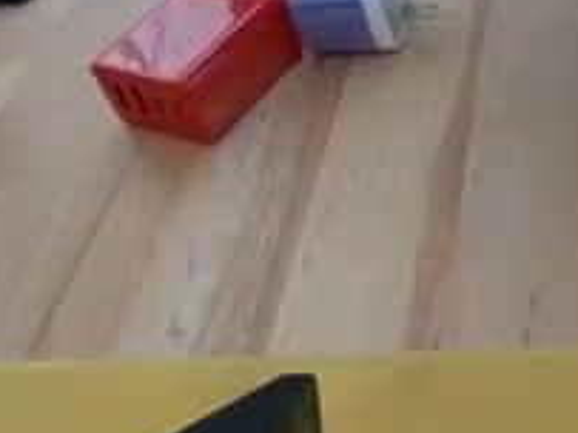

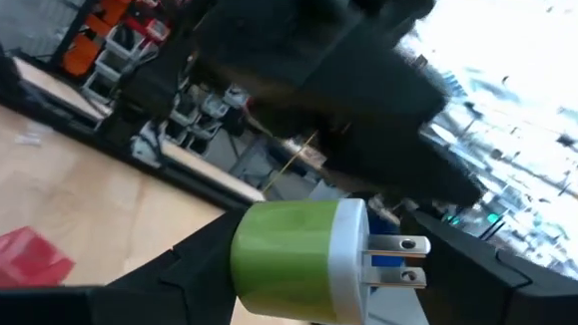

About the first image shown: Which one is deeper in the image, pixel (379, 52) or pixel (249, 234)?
pixel (379, 52)

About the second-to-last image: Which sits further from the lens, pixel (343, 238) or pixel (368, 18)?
pixel (368, 18)

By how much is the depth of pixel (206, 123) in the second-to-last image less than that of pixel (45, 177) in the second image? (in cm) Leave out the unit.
7.4

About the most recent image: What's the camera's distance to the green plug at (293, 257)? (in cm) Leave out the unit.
8.3

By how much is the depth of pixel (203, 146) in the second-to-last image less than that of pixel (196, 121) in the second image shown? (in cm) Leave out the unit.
184.7

